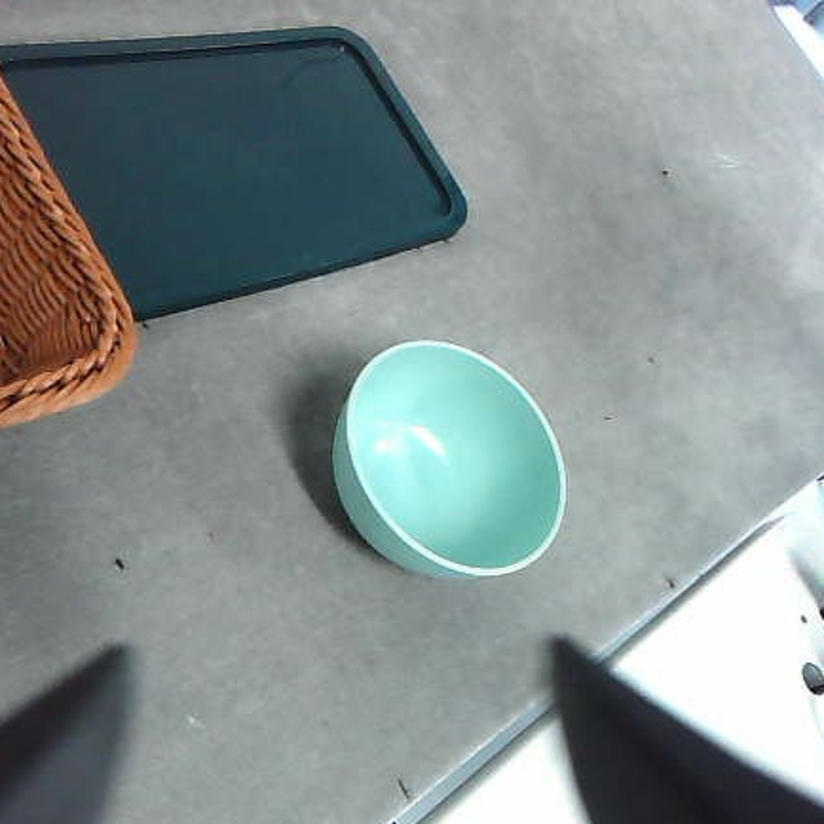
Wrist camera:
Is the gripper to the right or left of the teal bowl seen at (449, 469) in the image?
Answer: Left.
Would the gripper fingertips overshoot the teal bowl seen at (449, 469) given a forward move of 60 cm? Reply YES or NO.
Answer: YES.
